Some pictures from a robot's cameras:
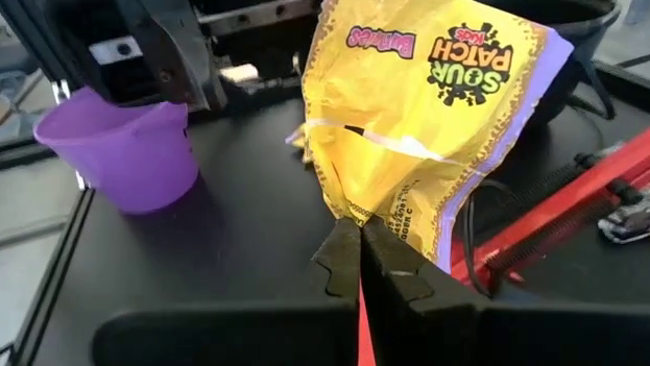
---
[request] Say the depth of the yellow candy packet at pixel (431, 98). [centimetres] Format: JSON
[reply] {"value_cm": 10.4}
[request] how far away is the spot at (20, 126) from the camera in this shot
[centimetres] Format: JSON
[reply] {"value_cm": 215.9}
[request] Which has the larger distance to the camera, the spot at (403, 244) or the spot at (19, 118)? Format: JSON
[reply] {"value": "spot at (19, 118)"}
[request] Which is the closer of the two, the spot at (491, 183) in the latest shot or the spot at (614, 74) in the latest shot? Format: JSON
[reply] {"value": "spot at (491, 183) in the latest shot"}
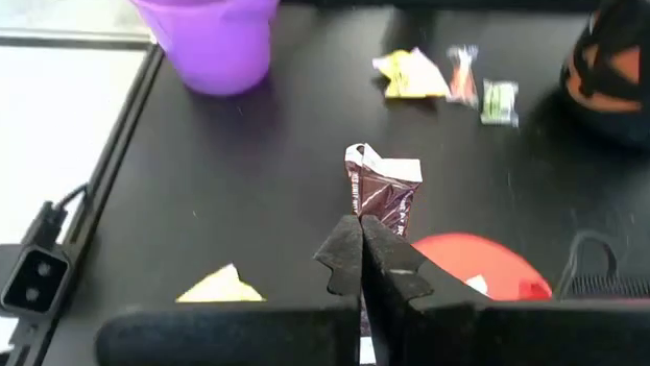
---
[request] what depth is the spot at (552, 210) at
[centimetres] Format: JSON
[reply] {"value_cm": 32.1}
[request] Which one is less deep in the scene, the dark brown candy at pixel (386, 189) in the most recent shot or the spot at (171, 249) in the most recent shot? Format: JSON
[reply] {"value": "dark brown candy at pixel (386, 189) in the most recent shot"}
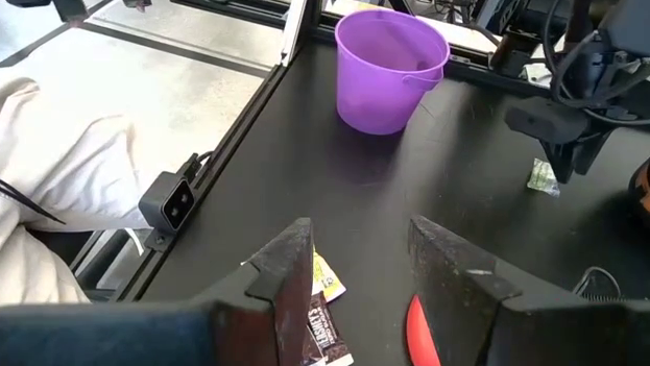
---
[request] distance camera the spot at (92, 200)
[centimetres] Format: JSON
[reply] {"value_cm": 58.3}
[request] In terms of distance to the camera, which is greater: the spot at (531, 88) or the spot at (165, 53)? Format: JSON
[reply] {"value": "spot at (165, 53)"}
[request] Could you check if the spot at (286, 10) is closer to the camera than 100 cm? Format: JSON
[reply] {"value": true}
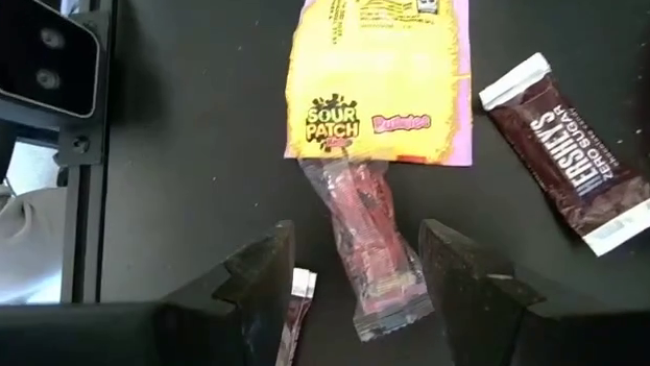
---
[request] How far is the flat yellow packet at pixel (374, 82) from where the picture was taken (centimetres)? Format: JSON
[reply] {"value_cm": 13.8}
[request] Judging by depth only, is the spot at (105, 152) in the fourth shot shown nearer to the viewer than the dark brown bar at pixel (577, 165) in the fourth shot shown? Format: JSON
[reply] {"value": false}
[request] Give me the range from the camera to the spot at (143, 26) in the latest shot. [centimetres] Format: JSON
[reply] {"value_cm": 17.2}
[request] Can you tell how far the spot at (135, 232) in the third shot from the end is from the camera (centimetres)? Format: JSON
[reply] {"value_cm": 30.7}
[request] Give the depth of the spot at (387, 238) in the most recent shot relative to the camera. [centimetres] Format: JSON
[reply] {"value_cm": 13.1}
